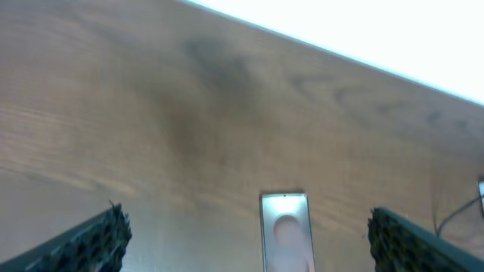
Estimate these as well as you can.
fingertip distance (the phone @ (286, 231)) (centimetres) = 29.1
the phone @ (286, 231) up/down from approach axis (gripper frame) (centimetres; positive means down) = 21.1
